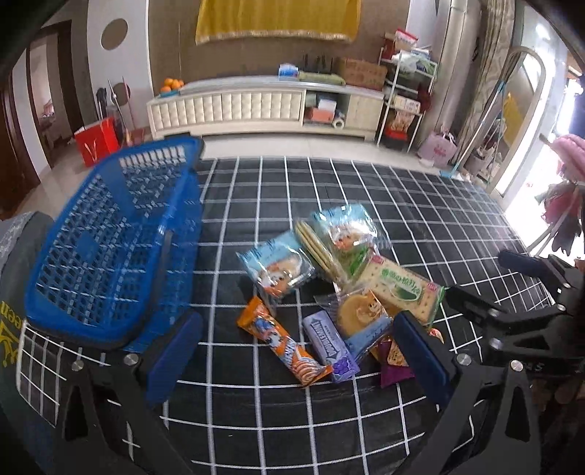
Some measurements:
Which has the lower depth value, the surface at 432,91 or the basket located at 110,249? basket located at 110,249
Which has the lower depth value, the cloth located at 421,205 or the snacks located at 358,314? snacks
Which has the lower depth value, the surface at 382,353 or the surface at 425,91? surface at 382,353
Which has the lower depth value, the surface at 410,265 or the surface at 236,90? surface at 410,265
